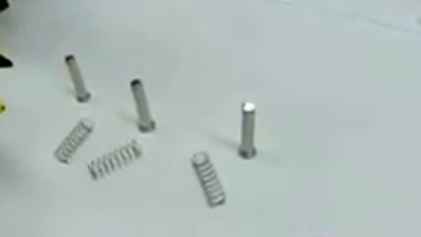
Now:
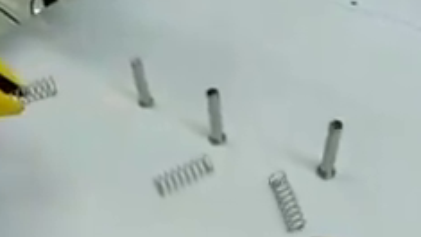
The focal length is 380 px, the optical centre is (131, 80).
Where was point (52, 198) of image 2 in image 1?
out of view
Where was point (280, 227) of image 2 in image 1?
[202, 203]
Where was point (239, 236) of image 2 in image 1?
[164, 211]
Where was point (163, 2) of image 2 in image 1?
[105, 5]
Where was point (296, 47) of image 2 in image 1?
[226, 40]
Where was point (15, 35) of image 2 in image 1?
out of view
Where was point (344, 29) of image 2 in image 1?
[274, 21]
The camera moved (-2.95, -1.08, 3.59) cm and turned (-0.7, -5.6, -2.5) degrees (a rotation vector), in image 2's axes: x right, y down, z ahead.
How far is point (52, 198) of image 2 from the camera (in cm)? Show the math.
In image 1: out of view, so can't triangulate
Estimated depth ≈ 33.5 cm
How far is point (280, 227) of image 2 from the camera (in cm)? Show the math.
In image 1: (202, 203)
Lens distortion: too large to triangulate
Estimated depth ≈ 26.0 cm
